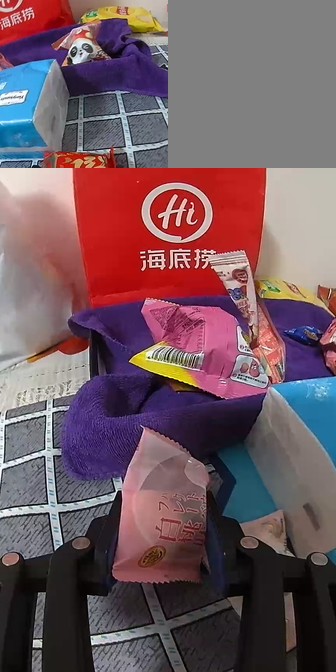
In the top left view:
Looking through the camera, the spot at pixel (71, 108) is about 19 cm away.
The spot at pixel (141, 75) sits 18 cm from the camera.
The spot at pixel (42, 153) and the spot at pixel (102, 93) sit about 10 cm from each other.
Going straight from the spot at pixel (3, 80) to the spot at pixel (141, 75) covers 14 cm.
